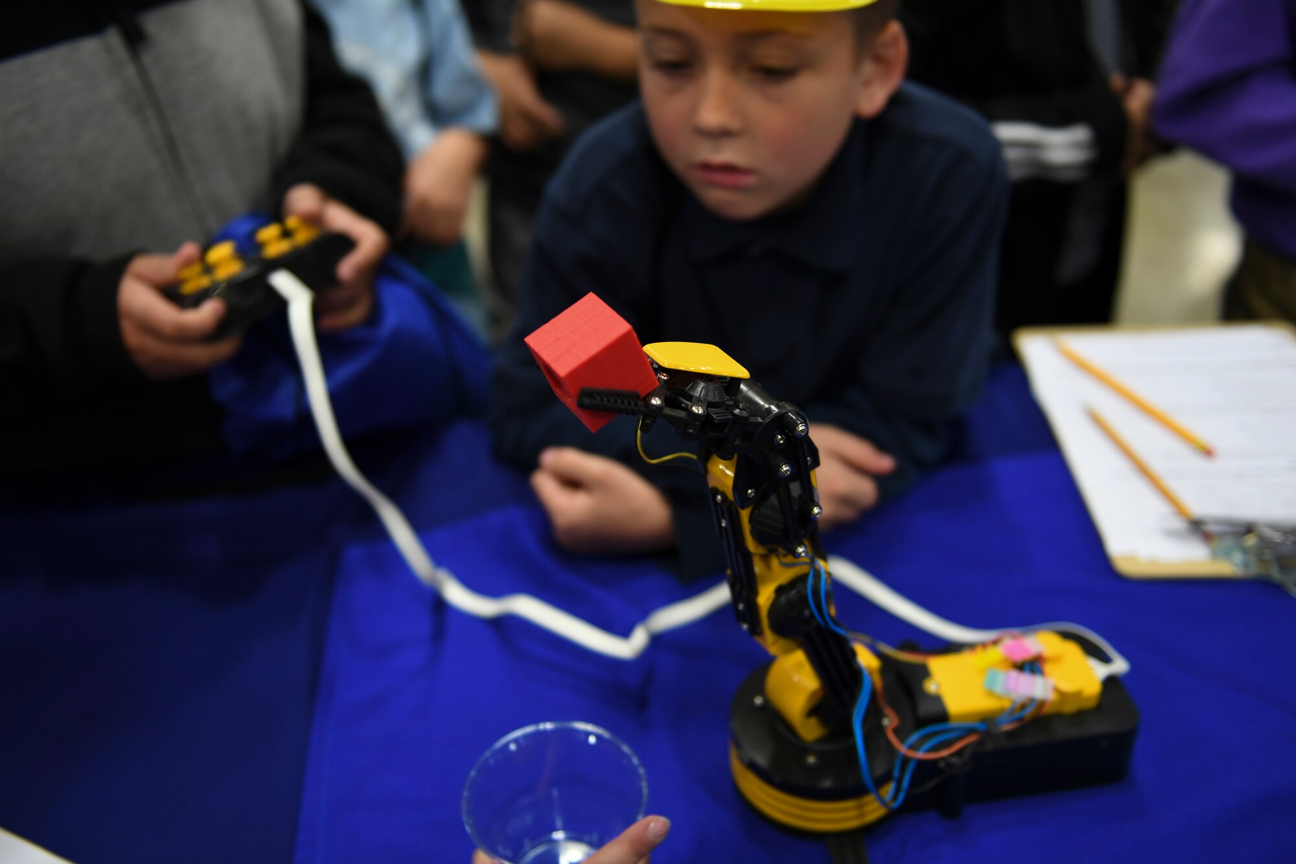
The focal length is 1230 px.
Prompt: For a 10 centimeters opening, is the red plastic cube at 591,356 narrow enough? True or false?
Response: true

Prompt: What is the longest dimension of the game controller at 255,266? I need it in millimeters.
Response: It comes to about 130 millimeters.

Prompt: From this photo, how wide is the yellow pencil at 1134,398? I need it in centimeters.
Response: Probably around 0.7 centimeters.

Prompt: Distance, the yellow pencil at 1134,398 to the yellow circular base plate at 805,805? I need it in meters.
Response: Straight line: 0.463 meters.

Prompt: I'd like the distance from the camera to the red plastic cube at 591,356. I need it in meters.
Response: 0.552 meters or so.

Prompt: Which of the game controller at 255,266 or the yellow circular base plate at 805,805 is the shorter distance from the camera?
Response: Should be the yellow circular base plate.

